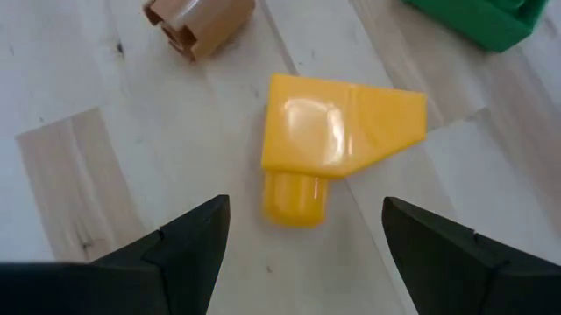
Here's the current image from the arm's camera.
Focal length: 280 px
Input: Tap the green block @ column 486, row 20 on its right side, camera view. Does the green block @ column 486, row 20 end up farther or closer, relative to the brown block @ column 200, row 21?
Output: closer
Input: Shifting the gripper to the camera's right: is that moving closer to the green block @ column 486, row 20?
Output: yes
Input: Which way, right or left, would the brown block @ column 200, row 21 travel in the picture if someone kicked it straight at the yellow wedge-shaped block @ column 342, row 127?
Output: right
